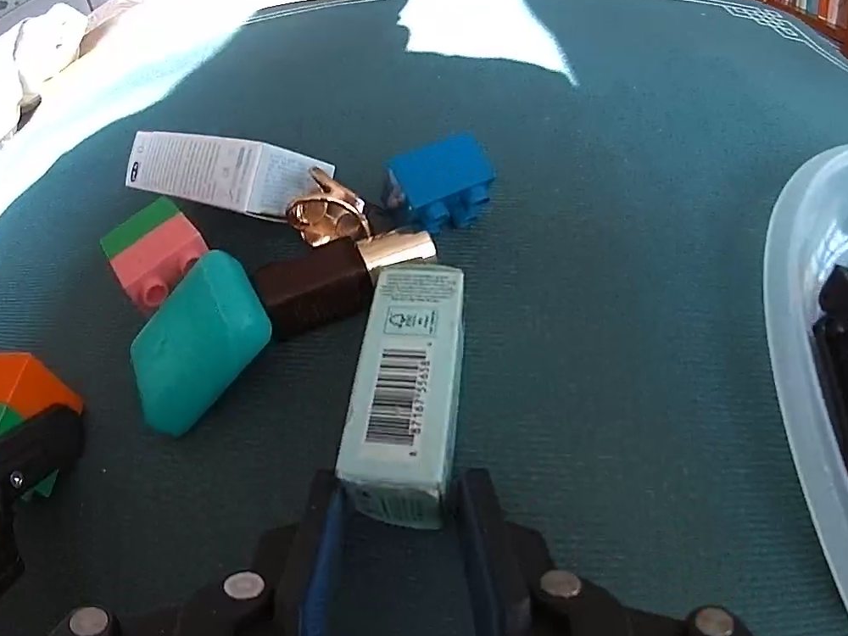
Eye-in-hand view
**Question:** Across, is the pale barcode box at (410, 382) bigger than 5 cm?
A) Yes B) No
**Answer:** B

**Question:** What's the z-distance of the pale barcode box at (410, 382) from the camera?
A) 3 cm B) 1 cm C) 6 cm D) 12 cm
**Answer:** D

